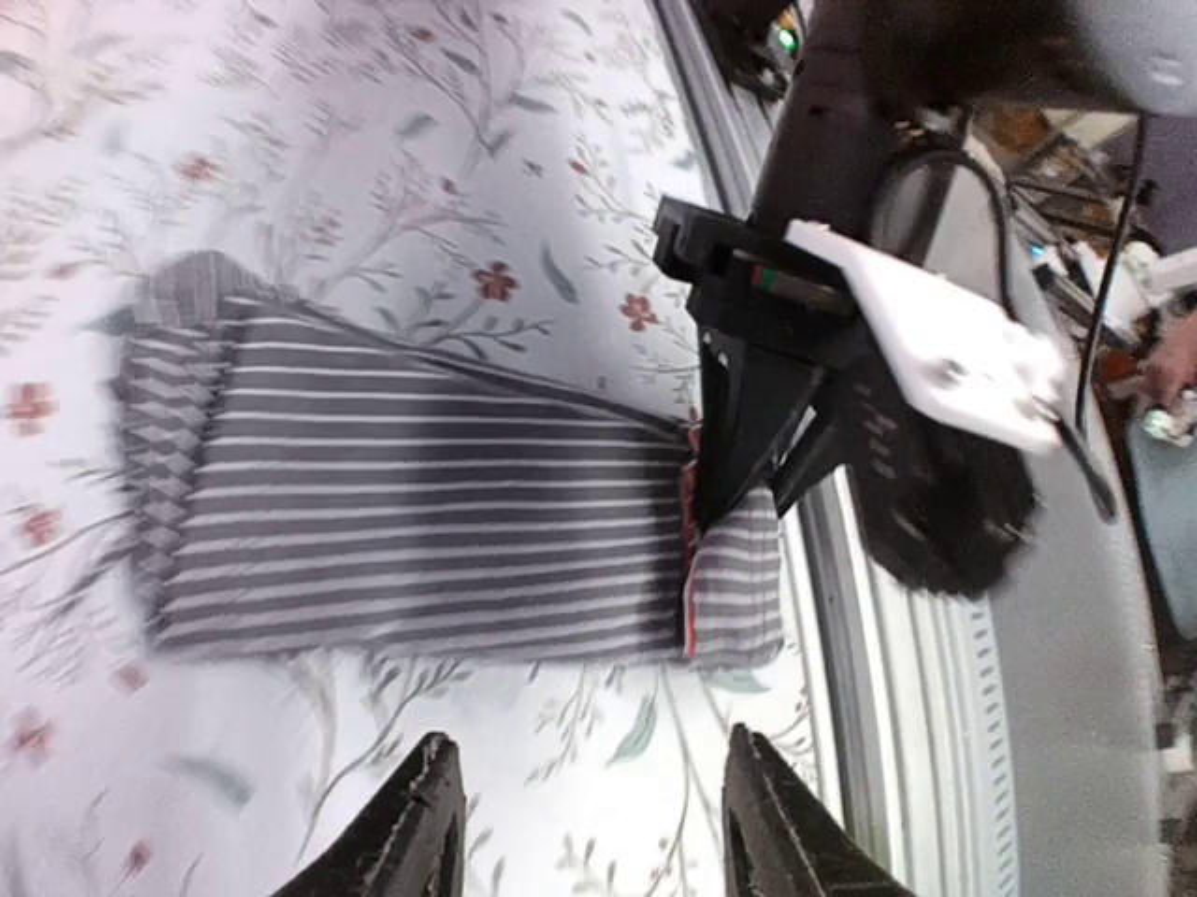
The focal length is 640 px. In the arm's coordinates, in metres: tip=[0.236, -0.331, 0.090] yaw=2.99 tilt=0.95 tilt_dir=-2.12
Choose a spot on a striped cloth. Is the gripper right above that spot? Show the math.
Striped cloth: at (343, 484)
Spot straight below the gripper: (444, 730)
Error right in the image ≈ -0.036 m
Error up in the image ≈ 0.068 m
Image right, in the arm's axes = (cos(yaw), sin(yaw)) = (cos(2.99), sin(2.99)) = (-0.989, 0.151)
Image up, in the arm's axes = (-sin(yaw), cos(yaw)) = (-0.151, -0.989)
Move = error right × image right + error up × image up = -0.036 × (-0.989, 0.151) + 0.068 × (-0.151, -0.989) = (0.025, -0.073) m
New position = tip + move = (0.236, -0.331) + (0.025, -0.073) = (0.261, -0.404) m
Length of the move = √(0.025² + (-0.073)²) = 0.077 m
Lined up (within 0.02 m)? 0.077 ≥ 0.02, so no
